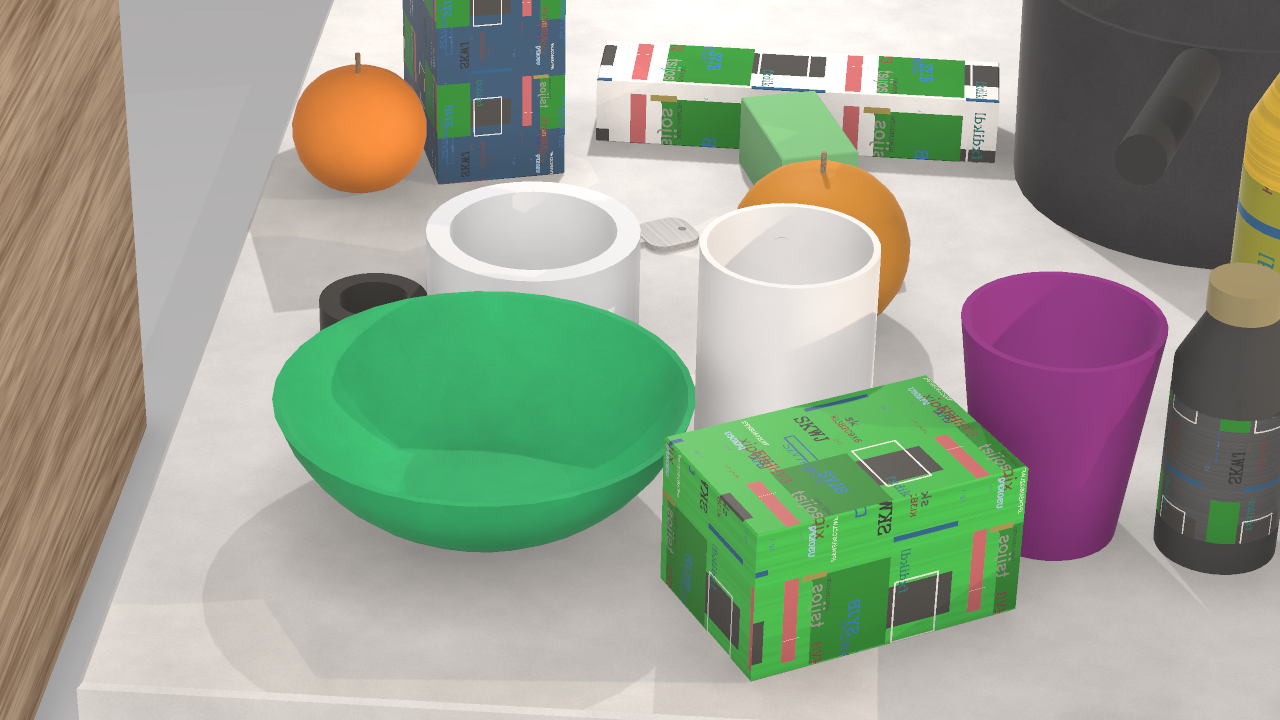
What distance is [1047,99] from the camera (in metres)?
1.570

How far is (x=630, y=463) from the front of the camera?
136.1 cm

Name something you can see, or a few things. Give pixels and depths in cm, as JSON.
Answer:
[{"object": "key", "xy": [668, 235], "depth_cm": 156.6}, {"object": "cup", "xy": [1064, 407], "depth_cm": 128.4}]

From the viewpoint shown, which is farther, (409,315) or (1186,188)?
(1186,188)

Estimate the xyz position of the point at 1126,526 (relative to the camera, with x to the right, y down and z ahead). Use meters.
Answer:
(0.202, 0.069, 1.356)

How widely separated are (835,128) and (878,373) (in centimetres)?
17.9

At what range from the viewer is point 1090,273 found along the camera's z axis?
1548mm

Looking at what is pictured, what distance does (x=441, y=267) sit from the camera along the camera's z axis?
4.760ft

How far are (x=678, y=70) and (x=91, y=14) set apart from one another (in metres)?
0.928

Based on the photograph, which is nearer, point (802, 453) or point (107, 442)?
point (802, 453)

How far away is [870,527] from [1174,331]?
1.019 feet

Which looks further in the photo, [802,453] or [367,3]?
[367,3]

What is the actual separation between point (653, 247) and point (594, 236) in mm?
61

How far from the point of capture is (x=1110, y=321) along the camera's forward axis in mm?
1341

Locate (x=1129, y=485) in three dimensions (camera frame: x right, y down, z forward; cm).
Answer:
(20.8, 5.3, 138.4)

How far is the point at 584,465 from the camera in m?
1.379

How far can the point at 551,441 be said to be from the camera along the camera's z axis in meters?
1.395

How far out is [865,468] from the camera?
1.263 meters
